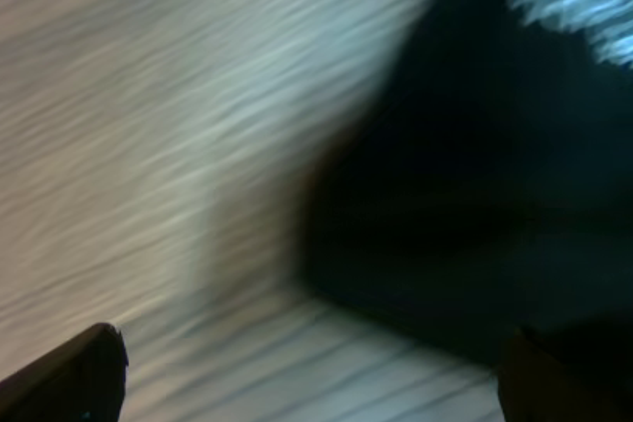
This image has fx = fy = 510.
The dark fabric at (560,193): offset from the fingertips, in the hand frame? Give it in millimetres. Use signs: + is right and down and forward.
Answer:
(+71, -6, +55)
